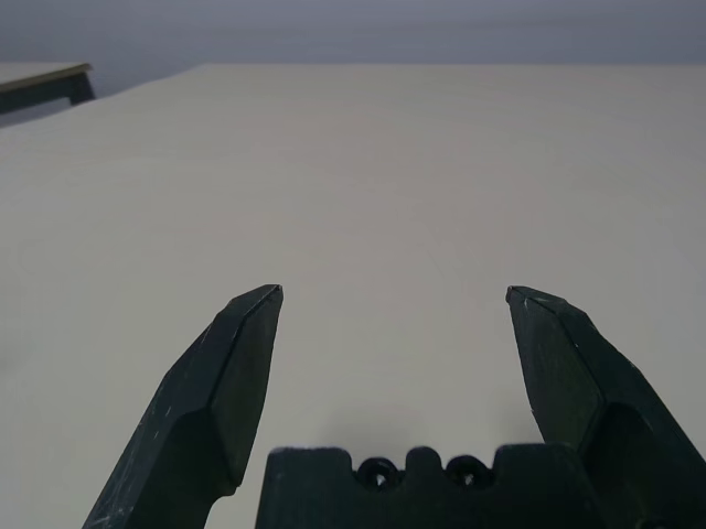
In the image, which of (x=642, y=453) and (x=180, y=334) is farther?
(x=180, y=334)

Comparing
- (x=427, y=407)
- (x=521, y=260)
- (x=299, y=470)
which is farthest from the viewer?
(x=521, y=260)

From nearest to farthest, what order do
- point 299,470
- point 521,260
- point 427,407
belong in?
point 299,470 → point 427,407 → point 521,260

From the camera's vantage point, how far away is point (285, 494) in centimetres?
6.0

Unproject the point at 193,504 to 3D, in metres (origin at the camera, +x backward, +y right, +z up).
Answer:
(-0.079, -0.028, -0.043)

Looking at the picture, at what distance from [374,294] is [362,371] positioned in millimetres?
64

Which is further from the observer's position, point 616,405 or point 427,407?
point 427,407

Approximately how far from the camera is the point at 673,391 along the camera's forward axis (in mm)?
206

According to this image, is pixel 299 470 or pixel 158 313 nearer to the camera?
pixel 299 470

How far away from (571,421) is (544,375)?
15 mm

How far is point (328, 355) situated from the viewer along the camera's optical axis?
0.247 meters

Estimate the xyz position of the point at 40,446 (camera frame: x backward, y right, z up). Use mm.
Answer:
(-200, -141, -82)

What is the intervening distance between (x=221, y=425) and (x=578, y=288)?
0.254 meters

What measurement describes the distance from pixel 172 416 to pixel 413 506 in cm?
4.3

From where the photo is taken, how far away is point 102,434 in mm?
206

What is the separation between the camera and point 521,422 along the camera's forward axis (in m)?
0.201

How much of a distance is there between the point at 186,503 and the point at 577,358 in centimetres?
7.8

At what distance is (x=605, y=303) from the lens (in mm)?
260

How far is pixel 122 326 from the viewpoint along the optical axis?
0.900 ft

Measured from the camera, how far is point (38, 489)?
18.3 cm

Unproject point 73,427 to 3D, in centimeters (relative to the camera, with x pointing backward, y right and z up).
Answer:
(-21.0, -13.2, -7.7)

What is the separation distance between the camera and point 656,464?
69mm

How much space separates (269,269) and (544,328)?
0.242 metres
